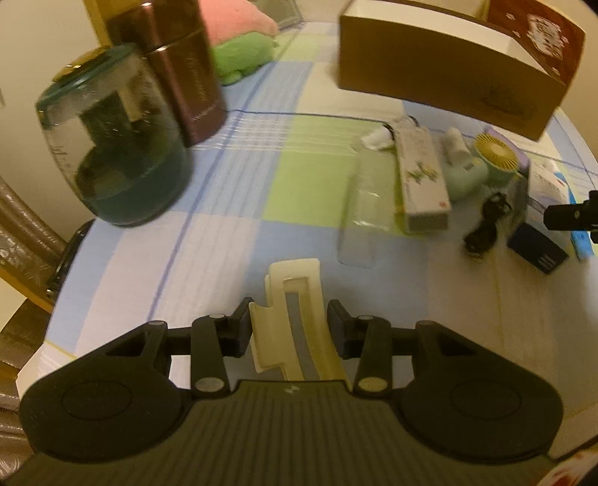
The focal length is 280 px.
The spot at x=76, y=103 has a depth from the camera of 0.143 m.
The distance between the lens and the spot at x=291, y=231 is 0.243 m.
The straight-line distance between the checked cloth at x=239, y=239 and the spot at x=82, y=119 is 0.170 m.
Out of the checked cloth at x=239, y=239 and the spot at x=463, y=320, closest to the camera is the spot at x=463, y=320.
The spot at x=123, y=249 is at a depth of 0.246 m.
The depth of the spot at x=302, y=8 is 0.537 m.
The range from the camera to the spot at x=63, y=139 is 0.155 m.
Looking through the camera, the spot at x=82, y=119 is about 0.152 m away.
